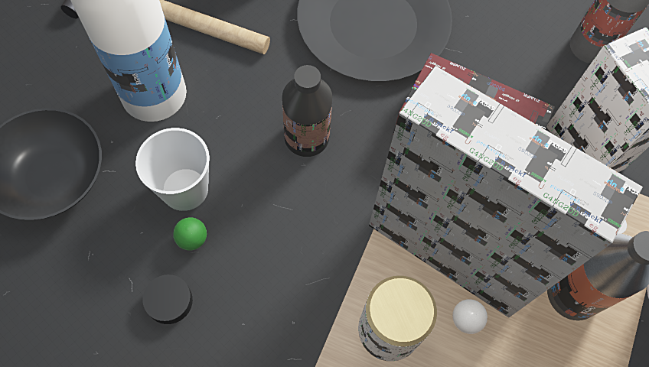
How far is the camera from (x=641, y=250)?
62.7cm

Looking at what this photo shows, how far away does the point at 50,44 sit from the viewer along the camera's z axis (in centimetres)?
92.5

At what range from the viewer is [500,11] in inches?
38.22

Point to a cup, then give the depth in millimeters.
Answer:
(175, 167), 843 millimeters

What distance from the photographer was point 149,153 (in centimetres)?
78.6

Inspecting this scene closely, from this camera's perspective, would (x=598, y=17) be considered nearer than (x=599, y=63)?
No

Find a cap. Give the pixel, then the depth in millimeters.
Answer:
(167, 299), 768 millimeters

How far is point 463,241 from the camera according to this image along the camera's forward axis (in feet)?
2.28

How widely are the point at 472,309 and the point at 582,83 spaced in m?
0.30

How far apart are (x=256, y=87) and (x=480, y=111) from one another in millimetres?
413

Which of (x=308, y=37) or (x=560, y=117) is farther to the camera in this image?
(x=308, y=37)

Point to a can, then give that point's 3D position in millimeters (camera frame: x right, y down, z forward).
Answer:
[396,318], at (74, 138, 676)

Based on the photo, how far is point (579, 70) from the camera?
934 millimetres

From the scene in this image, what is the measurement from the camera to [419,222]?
2.388 feet

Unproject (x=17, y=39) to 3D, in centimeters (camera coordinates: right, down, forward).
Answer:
(-43.0, -20.2, 92.6)

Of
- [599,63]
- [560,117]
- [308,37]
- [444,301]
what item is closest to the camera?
[599,63]

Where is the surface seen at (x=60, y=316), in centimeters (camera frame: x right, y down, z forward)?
(-31.1, 15.7, 77.6)

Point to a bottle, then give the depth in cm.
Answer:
(307,112), 76.8 cm

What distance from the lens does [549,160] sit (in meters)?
0.55

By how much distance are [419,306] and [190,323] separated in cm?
27.6

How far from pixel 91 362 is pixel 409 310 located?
37.0 centimetres
